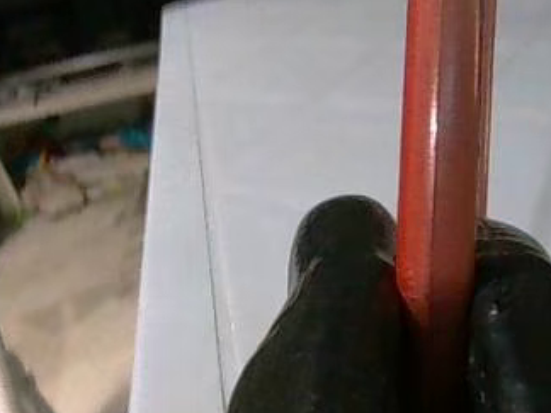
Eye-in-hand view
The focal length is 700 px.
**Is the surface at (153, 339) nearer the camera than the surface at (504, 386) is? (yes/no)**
no

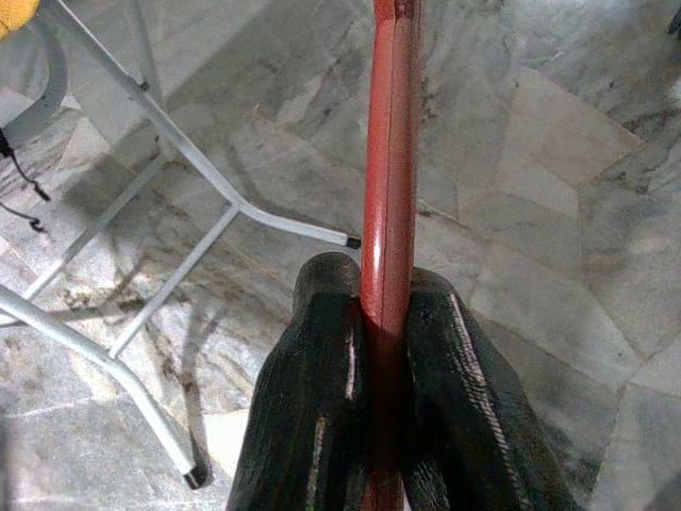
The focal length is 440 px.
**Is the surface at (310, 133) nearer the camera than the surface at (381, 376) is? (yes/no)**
no

